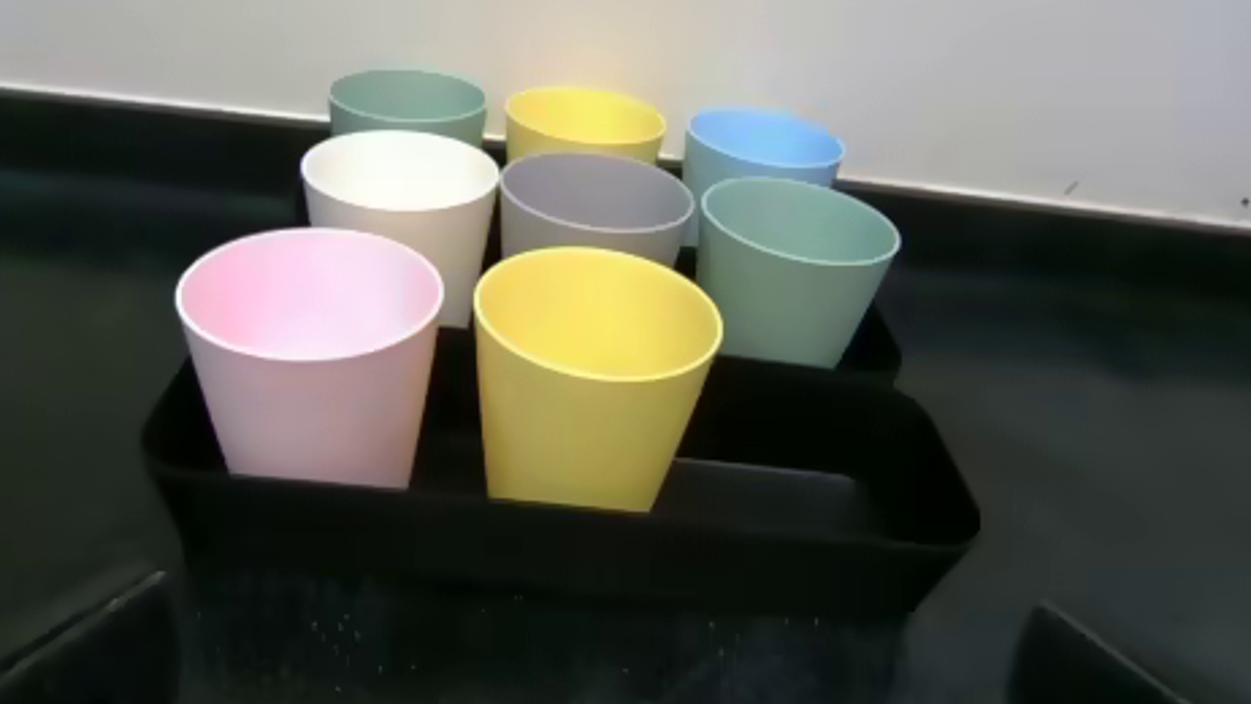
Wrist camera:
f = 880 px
* **the pastel cups grip opening:** 7 cm
* **range to the pastel cups:** 25 cm
* **lens-to-tray distance:** 27 cm
